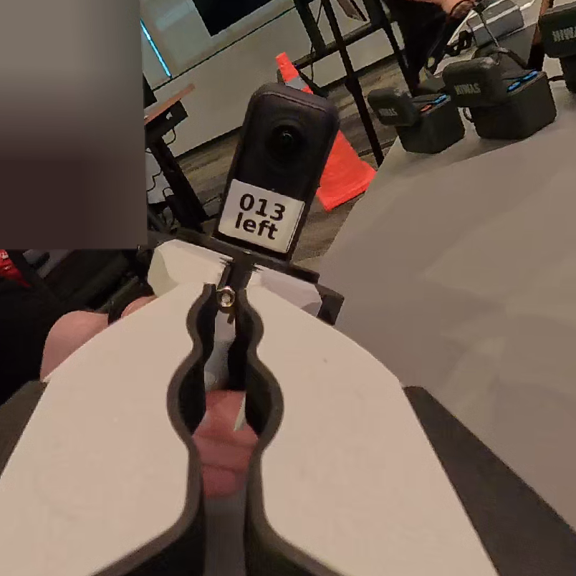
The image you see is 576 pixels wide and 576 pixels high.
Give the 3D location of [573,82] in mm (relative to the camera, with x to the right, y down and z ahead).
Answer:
(286, -204, 650)

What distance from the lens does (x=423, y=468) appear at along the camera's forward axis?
0.082 metres

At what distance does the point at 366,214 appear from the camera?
0.615m

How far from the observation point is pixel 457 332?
0.371 m

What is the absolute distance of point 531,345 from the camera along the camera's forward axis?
33.2 centimetres

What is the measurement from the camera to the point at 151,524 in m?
0.069

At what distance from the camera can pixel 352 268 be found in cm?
51.7

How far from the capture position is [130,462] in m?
0.077

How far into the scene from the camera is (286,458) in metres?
0.081

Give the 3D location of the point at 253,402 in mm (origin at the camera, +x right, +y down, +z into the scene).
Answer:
(-7, 21, 102)

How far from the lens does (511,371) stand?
1.050 ft
